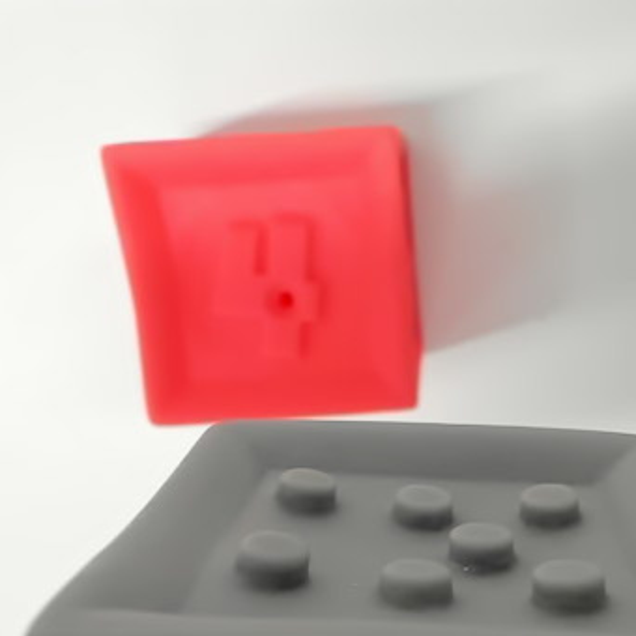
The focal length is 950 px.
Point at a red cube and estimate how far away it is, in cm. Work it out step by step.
Position in the image: (268, 242)
Opposite edges: (132, 286), (412, 263)
Size in pixels = √((412 − 132)² + (286 − 263)²) = 281 px
True size ≈ 5.5 cm
Depth = focal length × true size / size in pixels = 950 × 5.5 / 281 = 18.6 cm
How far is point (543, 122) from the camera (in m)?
0.22
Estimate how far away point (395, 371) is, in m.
0.19
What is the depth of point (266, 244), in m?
0.18
